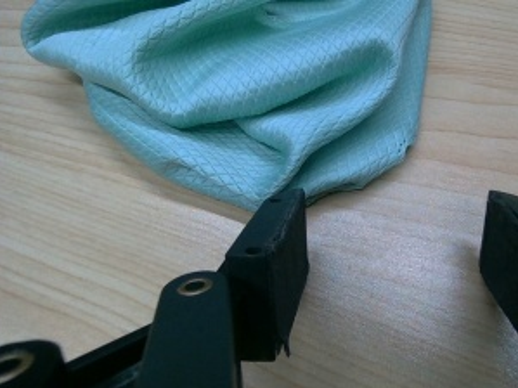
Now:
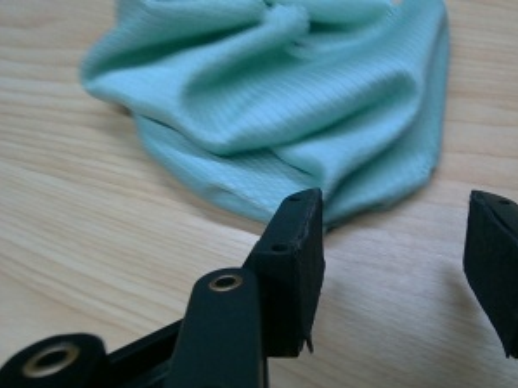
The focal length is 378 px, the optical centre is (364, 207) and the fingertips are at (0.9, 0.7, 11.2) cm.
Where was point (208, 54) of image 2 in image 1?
[165, 15]
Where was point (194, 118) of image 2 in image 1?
[150, 87]
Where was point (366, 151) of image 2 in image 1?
[338, 126]
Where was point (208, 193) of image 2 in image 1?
[165, 168]
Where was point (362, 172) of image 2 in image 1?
[333, 148]
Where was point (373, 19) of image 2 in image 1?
out of view
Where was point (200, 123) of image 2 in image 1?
[156, 93]
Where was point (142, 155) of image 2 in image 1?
[94, 126]
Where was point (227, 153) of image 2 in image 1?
[187, 126]
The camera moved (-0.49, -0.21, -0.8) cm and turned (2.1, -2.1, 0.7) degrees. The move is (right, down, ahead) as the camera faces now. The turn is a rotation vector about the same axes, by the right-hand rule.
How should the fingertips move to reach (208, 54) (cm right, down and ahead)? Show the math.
Match in image 1: (165, 15)
Lens distortion: small
Corrected for the turn = (165, 15) rotated by (-2.1, 2.1, -0.7) degrees = (183, 38)
Shift in x = 183 - 208 = -25 px
Pixels from centre = 183 - 364 = -181 px
Depth = (focal length * move right - pixels from centre * move ahead) / shift = (378 * (-0.49) - (-181) * (-0.8)) / (-25) = (-185.22 - 144.8) / (-25) = -330.02 / (-25) = 13.2 cm
Right of the camera = (x - centre x) * depth / focal length = (208 - 364) * 13.2 / 378 = -5.4 cm
Down from the camera = (y - centre y) * depth / focal length = (54 - 207) * 13.2 / 378 = -5.3 cm
From the fingertips = (right, down, depth) - fingertips = (-5.4, -5.3, 13.2) - (0.9, 0.7, 11.2) = (-6.3, -6.0, 2.0) cm
Would closing now pinch that exact spot? no
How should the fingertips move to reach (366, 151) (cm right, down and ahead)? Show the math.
Match in image 1: (338, 126)
Lens distortion: small
Corrected for the turn = (338, 126) rotated by (-2.1, 2.1, -0.7) degrees = (351, 141)
Shift in x = 351 - 366 = -15 px
Pixels from centre = 351 - 364 = -13 px
Depth = (focal length * move right - pixels from centre * move ahead) / shift = (378 * (-0.49) - (-13) * (-0.8)) / (-15) = (-185.22 - 10.4) / (-15) = -195.62 / (-15) = 13.0 cm
Right of the camera = (x - centre x) * depth / focal length = (366 - 364) * 13.0 / 378 = 0.1 cm
Down from the camera = (y - centre y) * depth / focal length = (151 - 207) * 13.0 / 378 = -1.9 cm
From the fingertips = (right, down, depth) - fingertips = (0.1, -1.9, 13.0) - (0.9, 0.7, 11.2) = (-0.8, -2.6, 1.8) cm
Would closing now pinch that exact spot? no
